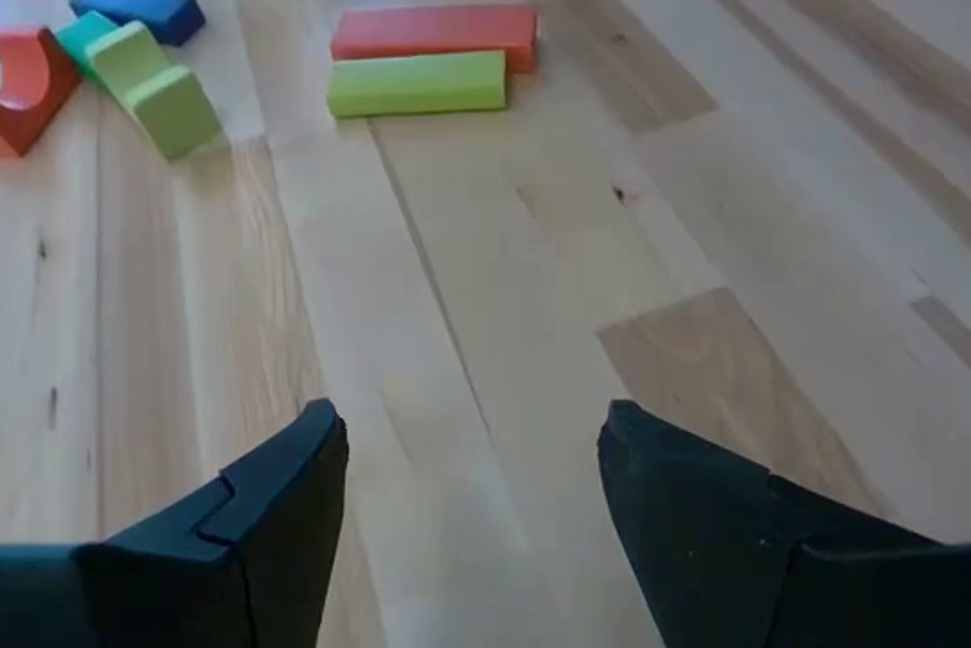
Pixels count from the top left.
- Could you check which is nearer to the camera, the blue block at (169,29) or the lime-green block at (441,81)?
- the lime-green block
- What does the lime-green block at (441,81) measure across?
- 2.4 cm
- what length is the lime-green block at (441,81)
- 7.5 cm
- What is the direct line distance between the lime-green block at (441,81) and the blue block at (169,29)?
- 15.6 cm
